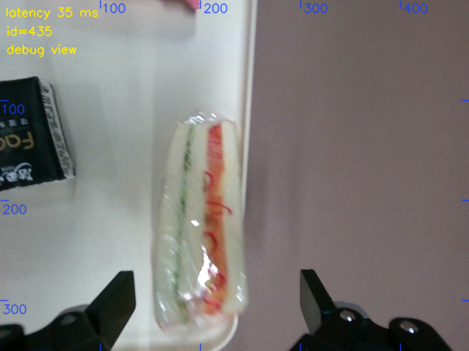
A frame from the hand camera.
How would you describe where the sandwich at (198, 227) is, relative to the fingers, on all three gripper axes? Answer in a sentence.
The hand-frame displacement from the fingertips to the sandwich at (198, 227) is 14 mm left, 20 mm up and 20 mm forward.
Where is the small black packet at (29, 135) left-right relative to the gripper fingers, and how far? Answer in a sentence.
Seen from the wrist camera, the small black packet at (29, 135) is offset from the fingertips by 130 mm left.
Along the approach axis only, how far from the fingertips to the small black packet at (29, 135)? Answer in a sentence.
The gripper's remaining advance to be level with the small black packet at (29, 135) is 42 mm.
